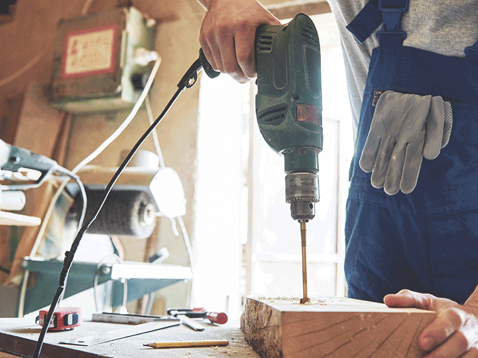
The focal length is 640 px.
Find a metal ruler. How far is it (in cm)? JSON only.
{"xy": [122, 333], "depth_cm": 86.6}
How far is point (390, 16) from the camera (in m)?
0.995
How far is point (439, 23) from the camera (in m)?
0.994
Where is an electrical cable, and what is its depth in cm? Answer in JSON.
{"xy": [80, 234], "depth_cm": 83.3}
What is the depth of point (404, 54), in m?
0.994
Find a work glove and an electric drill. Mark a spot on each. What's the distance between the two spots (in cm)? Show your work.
Work glove: at (404, 139), depth ~ 97.8 cm
Electric drill: at (290, 112), depth ~ 89.6 cm
Gap in the image plane ~ 18.2 cm
Depth gap = 97.8 - 89.6 = 8.2 cm
Straight-line distance = sqrt(gap in the image plane**2 + depth gap**2) = sqrt(18.2**2 + 8.2**2) = 20.0 cm
